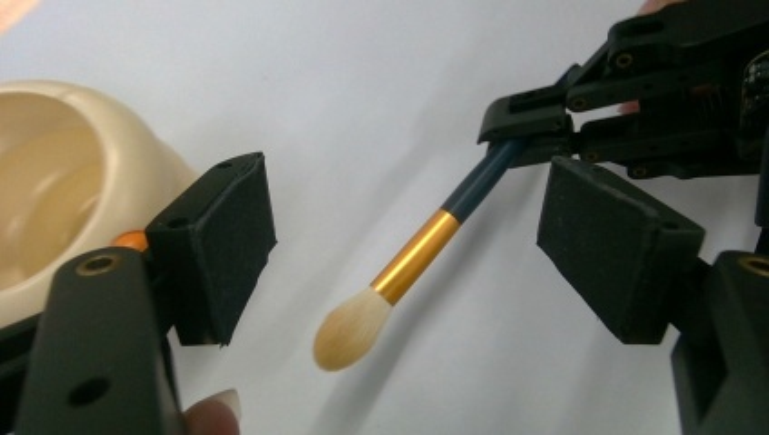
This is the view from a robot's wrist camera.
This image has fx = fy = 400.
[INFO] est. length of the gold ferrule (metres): 0.05
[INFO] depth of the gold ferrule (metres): 0.16
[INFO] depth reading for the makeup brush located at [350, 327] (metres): 0.15
